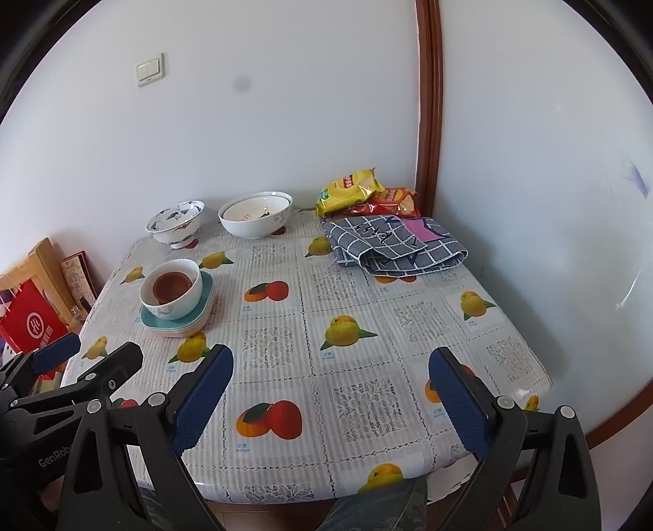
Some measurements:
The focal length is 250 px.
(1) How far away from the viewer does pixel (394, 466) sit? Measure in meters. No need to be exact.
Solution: 0.22 m
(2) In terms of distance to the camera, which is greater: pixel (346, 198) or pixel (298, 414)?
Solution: pixel (346, 198)
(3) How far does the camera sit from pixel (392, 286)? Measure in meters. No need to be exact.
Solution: 0.46 m
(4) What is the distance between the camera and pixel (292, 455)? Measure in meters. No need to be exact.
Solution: 0.24 m
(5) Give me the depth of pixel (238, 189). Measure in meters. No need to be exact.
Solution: 0.68 m
